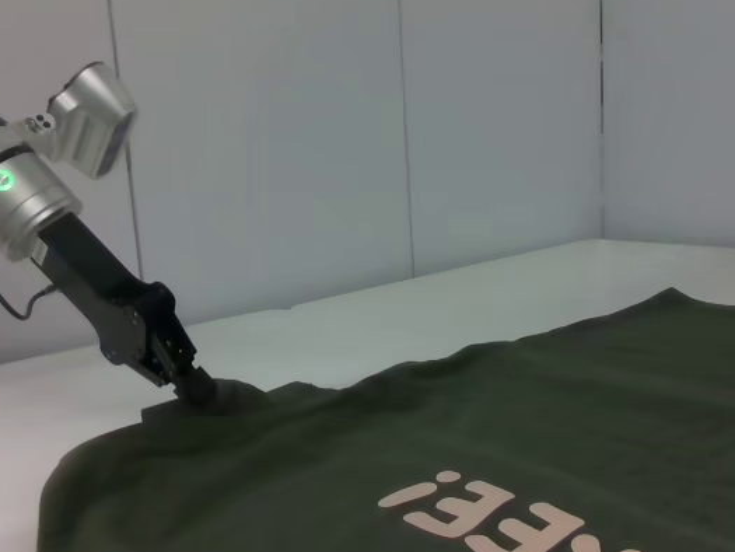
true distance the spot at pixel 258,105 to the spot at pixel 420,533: 26.8 in
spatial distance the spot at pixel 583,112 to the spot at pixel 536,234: 8.1 in
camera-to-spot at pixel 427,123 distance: 45.2 in
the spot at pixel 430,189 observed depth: 45.9 in
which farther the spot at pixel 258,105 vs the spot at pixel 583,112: The spot at pixel 583,112
